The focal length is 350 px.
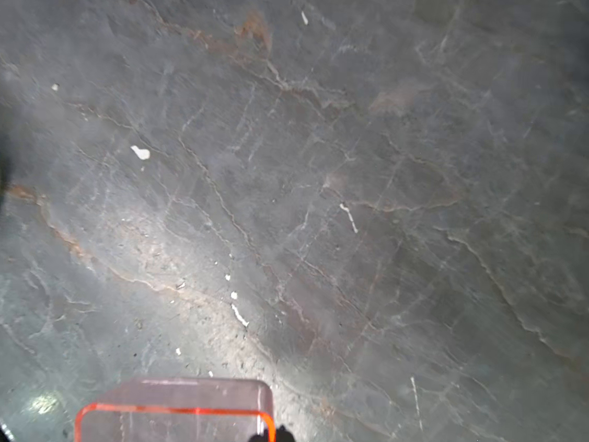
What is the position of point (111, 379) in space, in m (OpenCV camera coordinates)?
(-0.108, 0.087, 0.192)

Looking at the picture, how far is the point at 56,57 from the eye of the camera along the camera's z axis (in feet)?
0.646

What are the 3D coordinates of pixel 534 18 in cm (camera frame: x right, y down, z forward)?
(10.0, -7.8, 16.2)

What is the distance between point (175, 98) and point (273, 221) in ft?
0.263

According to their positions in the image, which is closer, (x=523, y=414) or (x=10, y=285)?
(x=523, y=414)

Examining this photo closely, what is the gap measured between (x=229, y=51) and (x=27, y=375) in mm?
217

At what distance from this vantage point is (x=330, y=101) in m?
0.174

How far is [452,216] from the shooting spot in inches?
6.54

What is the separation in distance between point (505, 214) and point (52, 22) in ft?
0.834

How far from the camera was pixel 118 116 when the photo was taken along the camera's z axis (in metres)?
0.191

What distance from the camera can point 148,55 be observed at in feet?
0.619

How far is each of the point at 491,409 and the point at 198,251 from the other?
15.8 centimetres

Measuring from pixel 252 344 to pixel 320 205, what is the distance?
76mm

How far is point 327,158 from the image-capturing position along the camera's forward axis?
0.572 feet

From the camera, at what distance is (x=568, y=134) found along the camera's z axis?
0.160 meters

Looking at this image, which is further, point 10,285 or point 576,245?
point 10,285

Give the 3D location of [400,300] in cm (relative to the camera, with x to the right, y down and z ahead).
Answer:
(5.0, 3.6, 16.9)

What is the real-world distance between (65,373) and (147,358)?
57 mm

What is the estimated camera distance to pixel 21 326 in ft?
0.662

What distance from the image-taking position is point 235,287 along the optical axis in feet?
0.595
